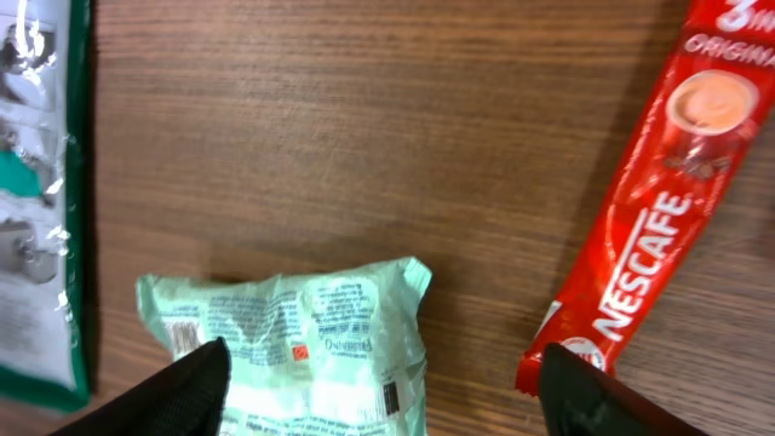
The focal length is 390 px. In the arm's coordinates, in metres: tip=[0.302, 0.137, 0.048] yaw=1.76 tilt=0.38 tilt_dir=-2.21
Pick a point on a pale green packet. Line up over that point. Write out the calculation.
Pale green packet: pixel (319, 328)
Going straight down, the gripper lands at: (413, 304)
Error right in the image ~ -0.032 m
Error up in the image ~ -0.010 m
Image right, in the arm's axes = (cos(yaw), sin(yaw)) = (cos(1.76), sin(1.76)) = (-0.188, 0.982)
Image up, in the arm's axes = (-sin(yaw), cos(yaw)) = (-0.982, -0.188)
Move = error right * image right + error up * image up = -0.032 * (-0.188, 0.982) + (-0.010) * (-0.982, -0.188) = (0.016, -0.030) m
Target = tip + move = (0.302, 0.137) + (0.016, -0.030) = (0.318, 0.107) m
Distance to move = sqrt(0.016**2 + (-0.030)**2) = 0.034 m
Lined up to begin with (within 0.02 m)? 0.034 >= 0.02, so no
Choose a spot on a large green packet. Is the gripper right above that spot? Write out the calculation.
Large green packet: pixel (44, 24)
Going straight down, the gripper lands at: (413, 304)
Error right in the image ~ -0.175 m
Error up in the image ~ 0.107 m
Image right, in the arm's axes = (cos(yaw), sin(yaw)) = (cos(1.76), sin(1.76)) = (-0.188, 0.982)
Image up, in the arm's axes = (-sin(yaw), cos(yaw)) = (-0.982, -0.188)
Move = error right * image right + error up * image up = -0.175 * (-0.188, 0.982) + 0.107 * (-0.982, -0.188) = (-0.072, -0.192) m
Target = tip + move = (0.302, 0.137) + (-0.072, -0.192) = (0.230, -0.055) m
Distance to move = sqrt((-0.072)**2 + (-0.192)**2) = 0.205 m
Lined up (within 0.02 m)? 0.205 >= 0.02, so no
